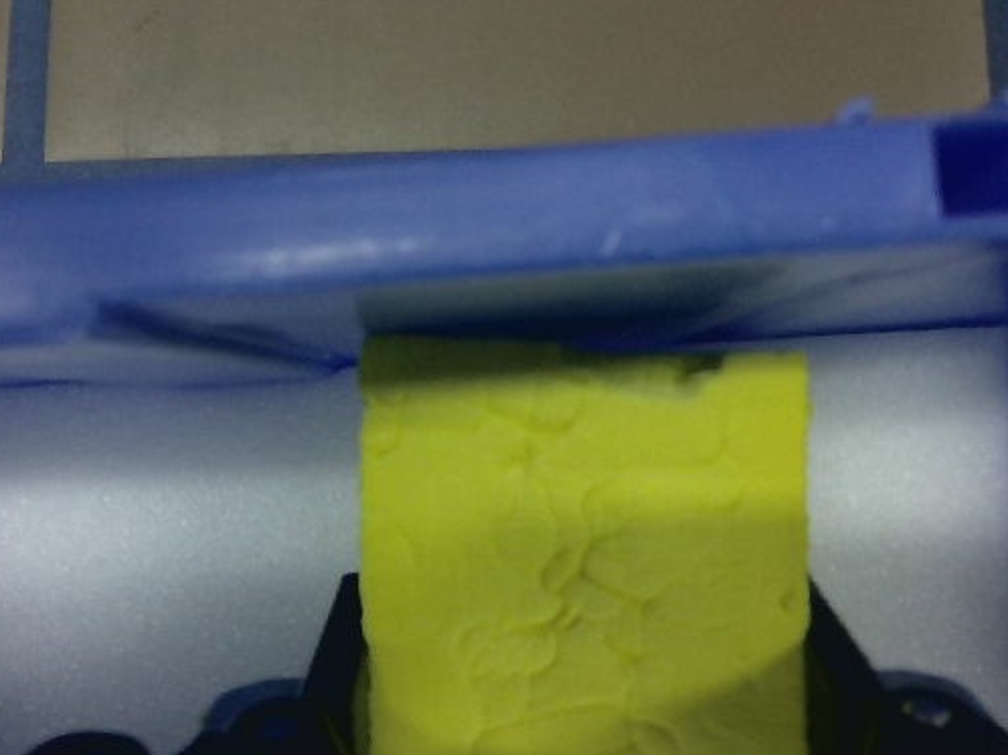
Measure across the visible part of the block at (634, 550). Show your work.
Physical span ≈ 5.9 cm
Endpoints: (363, 550), (806, 550)
Apparent span = 806 − 363 = 443 px
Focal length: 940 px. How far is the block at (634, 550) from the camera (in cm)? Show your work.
Distance from the camera = focal length × physical span / apparent span = 940 × 5.9 / 443 = 12.5 cm
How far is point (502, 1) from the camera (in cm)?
23.0
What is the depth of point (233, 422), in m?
0.188
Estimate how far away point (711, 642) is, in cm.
12.4
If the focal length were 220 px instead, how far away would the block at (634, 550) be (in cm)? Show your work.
Distance from the camera = focal length × physical span / apparent span = 220 × 5.9 / 443 = 2.9 cm
